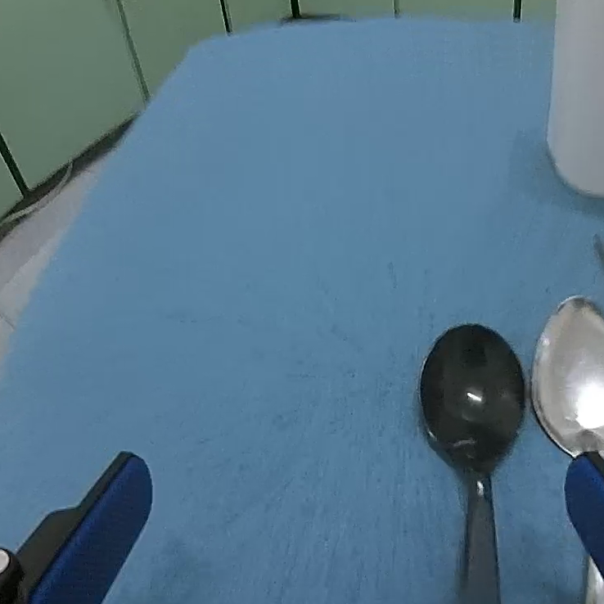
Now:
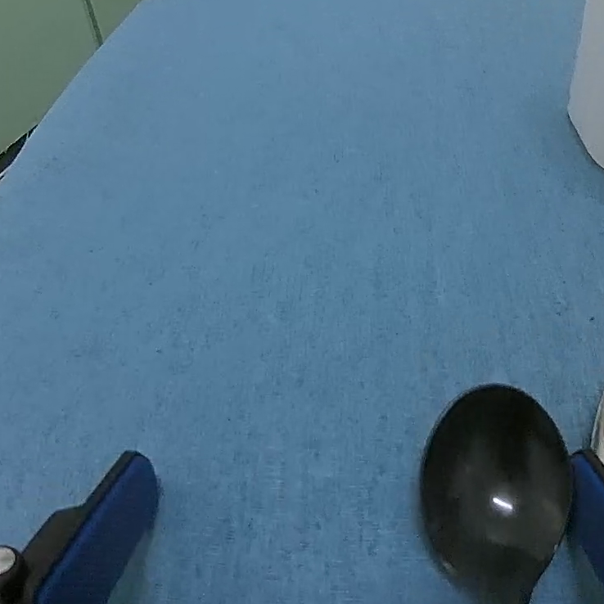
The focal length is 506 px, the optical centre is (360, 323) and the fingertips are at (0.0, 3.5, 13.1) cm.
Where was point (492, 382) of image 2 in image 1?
[465, 324]
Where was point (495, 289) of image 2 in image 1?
[473, 274]
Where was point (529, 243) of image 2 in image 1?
[502, 242]
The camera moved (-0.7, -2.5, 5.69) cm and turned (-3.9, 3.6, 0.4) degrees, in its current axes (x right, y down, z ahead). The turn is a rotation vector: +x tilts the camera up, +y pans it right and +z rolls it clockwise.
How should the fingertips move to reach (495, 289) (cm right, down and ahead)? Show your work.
Match in image 1: (473, 274)
Lens distortion: small
Without the rotation = (473, 274) rotated by (3.9, -3.6, -0.4) degrees = (440, 239)
Disparity in x = 440 − 495 = -55 px
Pixels from centre = 440 − 360 = 80 px
Depth = (focal length × move right − pixels from centre × move ahead) / disparity = (506 × (-0.7) − 80 × 5.69) / (-55) = (-354.2 − 455.2) / (-55) = -809.4 / (-55) = 14.7 cm
Right of the camera = (x − centre x) × depth / focal length = (495 − 360) × 14.7 / 506 = 3.9 cm
Down from the camera = (y − centre y) × depth / focal length = (289 − 323) × 14.7 / 506 = -1.0 cm
Offset = (right, down, depth) − fingertips = (3.9, -1.0, 14.7) − (0.0, 3.5, 13.1) = (3.9, -4.5, 1.6) cm
If I closed now, would that point be between the fingertips? no
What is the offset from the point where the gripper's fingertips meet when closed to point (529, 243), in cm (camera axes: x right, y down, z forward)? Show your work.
Match in image 1: (502, 242)
Lens distortion: small
Without the rotation = (502, 242) rotated by (3.9, -3.6, -0.4) degrees = (469, 207)
Disparity in x = 469 − 529 = -60 px
Pixels from centre = 469 − 360 = 109 px
Depth = (focal length × move right − pixels from centre × move ahead) / disparity = (506 × (-0.7) − 109 × 5.69) / (-60) = (-354.2 − 620.21) / (-60) = -974.41 / (-60) = 16.2 cm
Right of the camera ≈ 5.7 cm
Down from the camera ≈ -2.7 cm
Offset = (right, down, depth) − fingertips = (5.7, -2.7, 16.2) − (0.0, 3.5, 13.1) = (5.7, -6.2, 3.1) cm
If I closed now, would that point be between the fingertips? no
